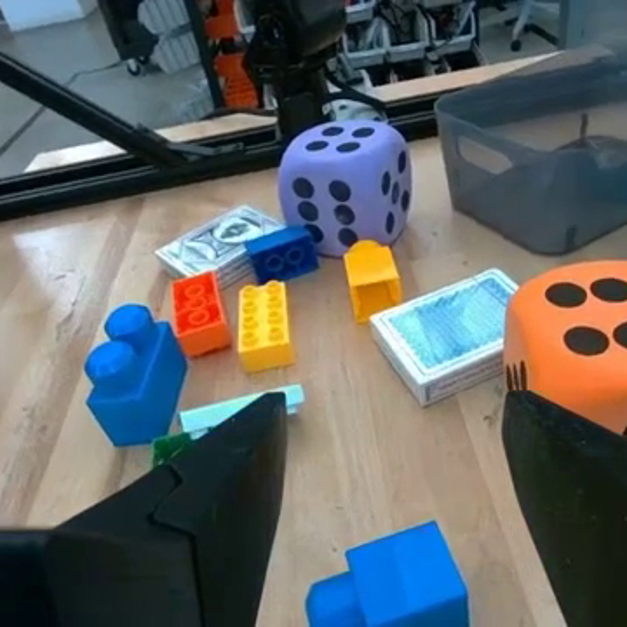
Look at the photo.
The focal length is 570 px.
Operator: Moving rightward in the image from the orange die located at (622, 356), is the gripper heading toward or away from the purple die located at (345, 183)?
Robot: Away from
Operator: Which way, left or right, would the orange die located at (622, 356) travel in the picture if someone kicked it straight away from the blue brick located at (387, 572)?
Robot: Right
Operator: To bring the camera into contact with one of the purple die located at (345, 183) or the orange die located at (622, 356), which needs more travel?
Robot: The purple die
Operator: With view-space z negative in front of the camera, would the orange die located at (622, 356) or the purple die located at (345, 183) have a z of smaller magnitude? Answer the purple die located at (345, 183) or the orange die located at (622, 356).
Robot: The orange die
